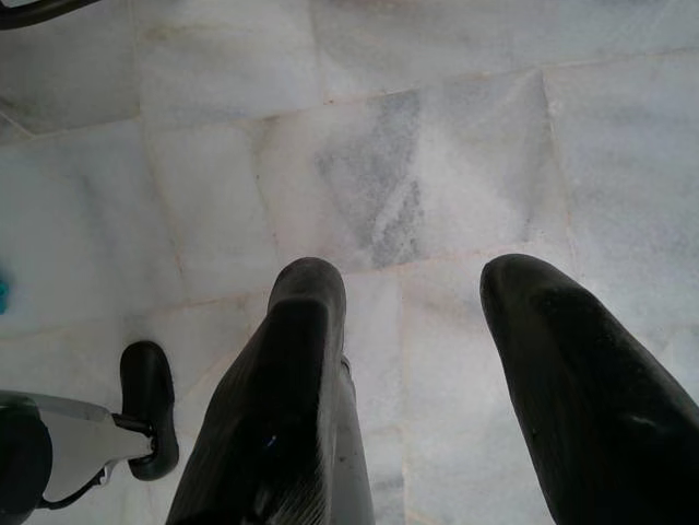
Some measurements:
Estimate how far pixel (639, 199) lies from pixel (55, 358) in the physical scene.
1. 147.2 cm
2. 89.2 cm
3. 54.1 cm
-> 2
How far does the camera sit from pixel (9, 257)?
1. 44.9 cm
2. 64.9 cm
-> 2
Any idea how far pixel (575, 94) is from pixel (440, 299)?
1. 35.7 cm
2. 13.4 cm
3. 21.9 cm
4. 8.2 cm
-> 1
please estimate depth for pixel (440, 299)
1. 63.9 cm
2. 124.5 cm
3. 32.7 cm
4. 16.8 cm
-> 1
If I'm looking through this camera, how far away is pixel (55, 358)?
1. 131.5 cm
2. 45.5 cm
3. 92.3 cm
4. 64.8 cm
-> 4
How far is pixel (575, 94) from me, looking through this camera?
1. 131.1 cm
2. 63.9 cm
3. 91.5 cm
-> 2
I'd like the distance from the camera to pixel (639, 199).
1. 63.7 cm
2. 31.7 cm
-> 1
